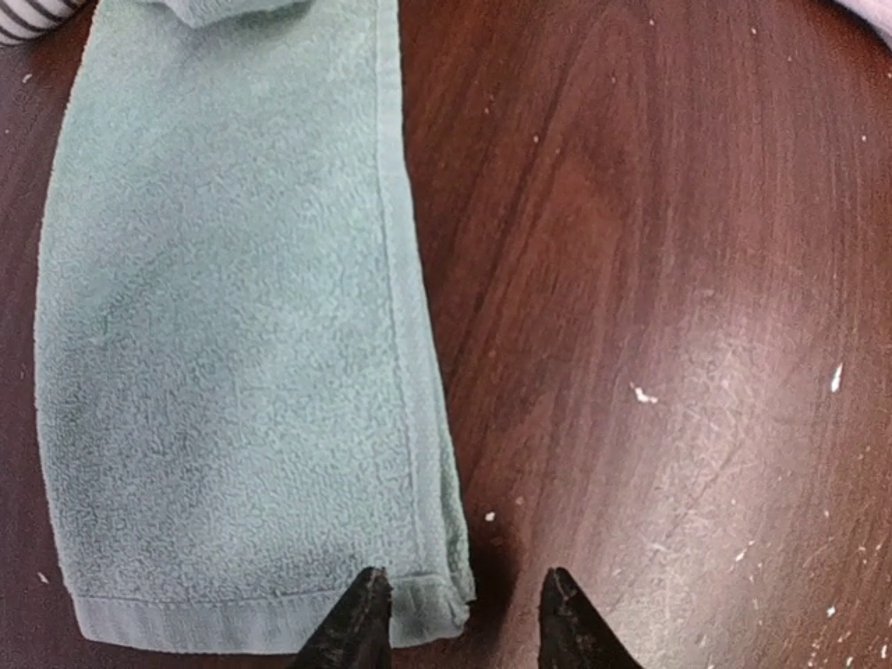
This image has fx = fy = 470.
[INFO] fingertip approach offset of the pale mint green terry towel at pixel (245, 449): 2.4 centimeters
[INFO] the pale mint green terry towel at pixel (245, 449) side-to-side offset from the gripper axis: left: 5.4 centimeters
